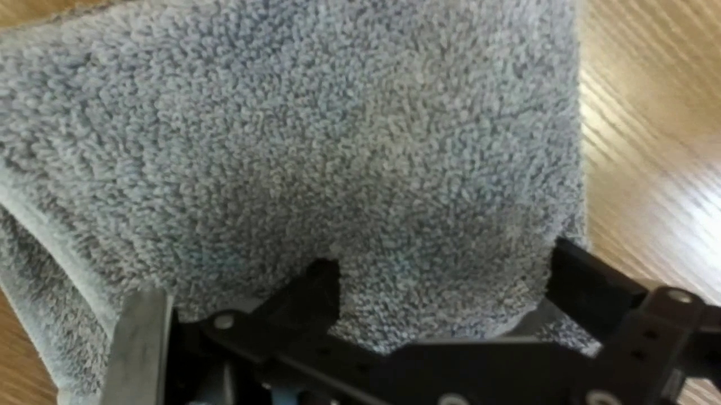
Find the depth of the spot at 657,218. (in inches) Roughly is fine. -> around 7 inches
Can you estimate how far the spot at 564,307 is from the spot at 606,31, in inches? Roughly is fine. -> around 4 inches
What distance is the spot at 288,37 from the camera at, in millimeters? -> around 125 millimeters
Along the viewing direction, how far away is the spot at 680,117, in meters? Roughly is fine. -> around 0.17 meters
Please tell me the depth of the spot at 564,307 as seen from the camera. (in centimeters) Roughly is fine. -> around 14 centimeters
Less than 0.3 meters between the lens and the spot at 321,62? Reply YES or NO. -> YES
